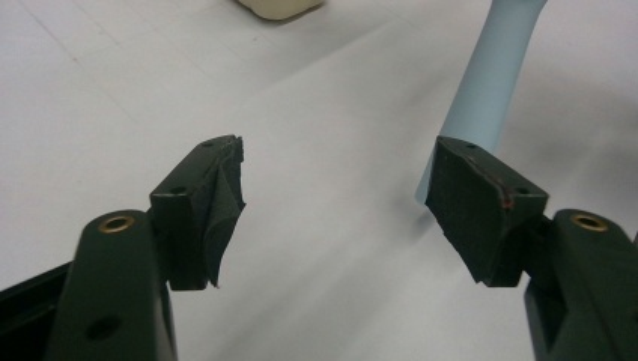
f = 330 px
### Are the camera and the spot at pixel (x=267, y=74) separated by more than 50 centimeters?
no

### Let me know whether the spot at pixel (x=611, y=98) is farther from the camera than 50 centimeters.
no

### depth of the spot at pixel (x=435, y=315)
(Unit: cm) Leave out the unit.
16.8

### Find the depth of the spot at pixel (x=507, y=134). (Unit: cm) Leave out the unit.
24.2

